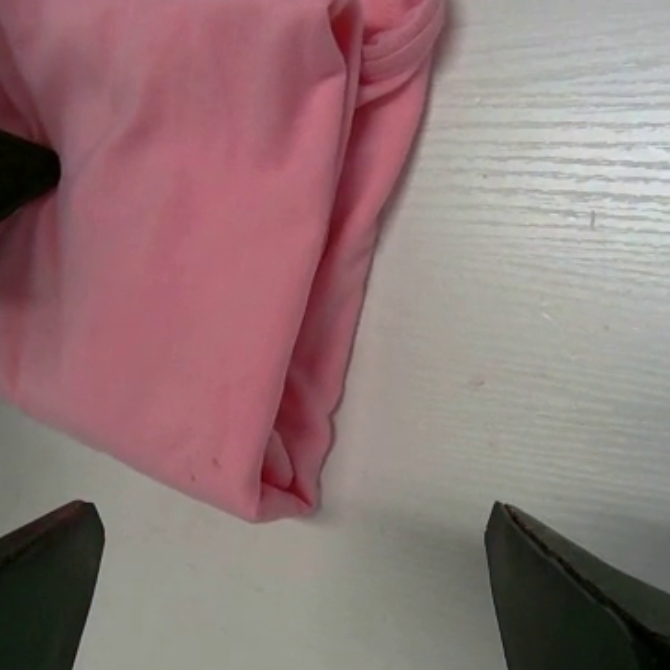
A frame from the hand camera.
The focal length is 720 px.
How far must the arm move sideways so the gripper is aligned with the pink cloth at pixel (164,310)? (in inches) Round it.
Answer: 2 in left
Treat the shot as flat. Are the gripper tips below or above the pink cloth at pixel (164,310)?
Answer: below
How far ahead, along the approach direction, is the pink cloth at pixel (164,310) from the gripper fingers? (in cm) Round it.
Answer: 13 cm
